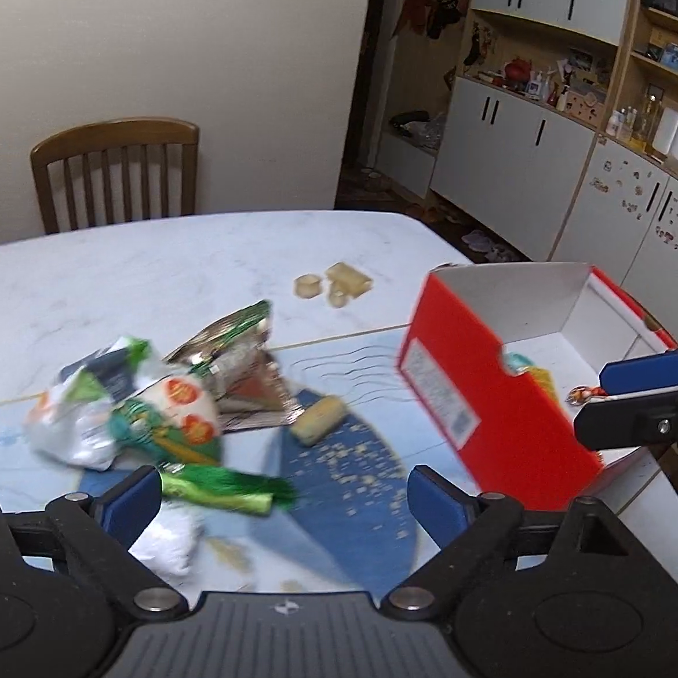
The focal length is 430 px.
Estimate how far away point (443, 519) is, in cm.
11.0
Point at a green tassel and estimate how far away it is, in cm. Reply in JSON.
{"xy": [226, 489], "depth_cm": 27.5}
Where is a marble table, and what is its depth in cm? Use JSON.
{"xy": [115, 283], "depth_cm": 45.6}
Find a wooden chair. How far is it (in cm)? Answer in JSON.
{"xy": [116, 137], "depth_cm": 94.1}
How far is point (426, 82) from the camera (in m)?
2.497
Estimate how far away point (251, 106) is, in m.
1.094
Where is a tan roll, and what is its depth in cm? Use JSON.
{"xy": [319, 418], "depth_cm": 32.8}
